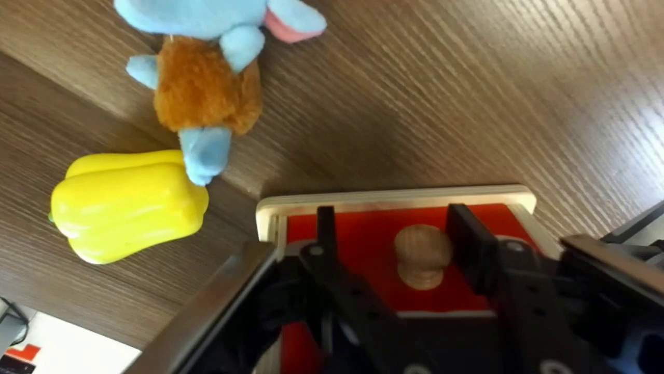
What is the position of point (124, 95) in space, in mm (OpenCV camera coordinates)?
(-96, -43, 175)

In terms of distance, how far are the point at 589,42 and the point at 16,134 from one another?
268 millimetres

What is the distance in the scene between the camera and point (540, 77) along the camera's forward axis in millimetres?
175

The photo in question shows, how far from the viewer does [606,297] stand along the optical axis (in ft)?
0.349

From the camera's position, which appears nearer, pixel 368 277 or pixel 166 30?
pixel 166 30

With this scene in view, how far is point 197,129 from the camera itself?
146 mm

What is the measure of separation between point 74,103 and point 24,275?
0.132 metres

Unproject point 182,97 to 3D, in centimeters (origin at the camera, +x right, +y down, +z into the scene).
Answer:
(-5.6, -3.3, 14.1)

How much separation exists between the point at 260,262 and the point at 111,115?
120 mm

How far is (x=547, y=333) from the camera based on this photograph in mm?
79

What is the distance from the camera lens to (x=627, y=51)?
0.169m

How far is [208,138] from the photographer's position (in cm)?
14.4

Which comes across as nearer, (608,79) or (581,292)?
(581,292)

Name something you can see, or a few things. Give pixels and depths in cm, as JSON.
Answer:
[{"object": "blue-brown plush toy", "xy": [202, 89], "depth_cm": 13.8}, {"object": "red panel", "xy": [369, 233], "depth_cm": 18.4}, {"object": "yellow pepper", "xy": [130, 204], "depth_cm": 16.2}, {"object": "round wooden knob", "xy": [422, 255], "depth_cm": 15.5}]

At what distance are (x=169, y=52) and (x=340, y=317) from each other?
0.113 m

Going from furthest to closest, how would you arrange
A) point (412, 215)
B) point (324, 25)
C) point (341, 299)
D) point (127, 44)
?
point (412, 215) → point (127, 44) → point (324, 25) → point (341, 299)

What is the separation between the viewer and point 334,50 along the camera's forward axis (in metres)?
0.166

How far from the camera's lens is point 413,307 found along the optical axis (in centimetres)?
14.9
